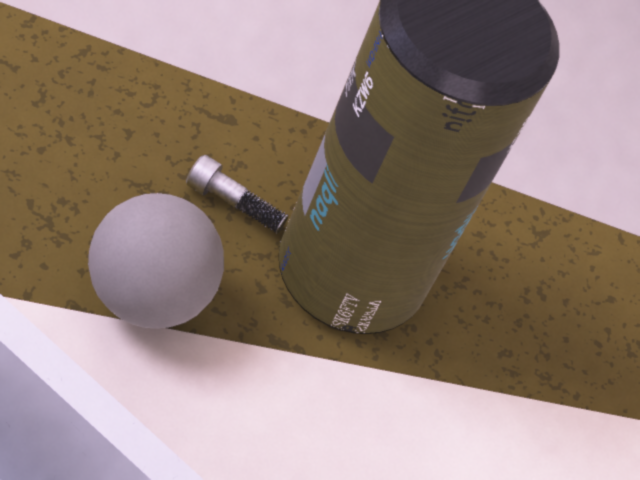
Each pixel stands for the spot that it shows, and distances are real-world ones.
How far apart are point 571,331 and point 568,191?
3.037ft

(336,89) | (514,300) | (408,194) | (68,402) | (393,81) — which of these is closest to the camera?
(68,402)

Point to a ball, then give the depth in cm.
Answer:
[156,261], 48.7 cm

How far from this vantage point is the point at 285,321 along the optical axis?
0.54m

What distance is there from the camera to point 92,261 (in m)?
0.50

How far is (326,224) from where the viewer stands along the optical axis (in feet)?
1.64

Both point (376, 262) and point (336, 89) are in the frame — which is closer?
point (376, 262)

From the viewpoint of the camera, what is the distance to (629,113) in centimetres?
154.8

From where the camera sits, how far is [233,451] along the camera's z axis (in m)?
0.50

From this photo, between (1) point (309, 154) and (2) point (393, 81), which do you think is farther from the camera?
(1) point (309, 154)

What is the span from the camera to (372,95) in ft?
1.48

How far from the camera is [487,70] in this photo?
1.429 ft

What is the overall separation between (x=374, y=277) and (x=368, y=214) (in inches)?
1.21

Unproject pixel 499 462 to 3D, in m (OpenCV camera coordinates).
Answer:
(0.059, 0.073, 0.523)

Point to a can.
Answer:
(412, 154)

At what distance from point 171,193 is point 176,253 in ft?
0.22

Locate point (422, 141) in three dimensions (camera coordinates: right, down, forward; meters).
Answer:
(0.029, -0.028, 0.450)

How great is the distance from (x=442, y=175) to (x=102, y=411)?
0.12 metres

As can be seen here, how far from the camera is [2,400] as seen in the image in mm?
440
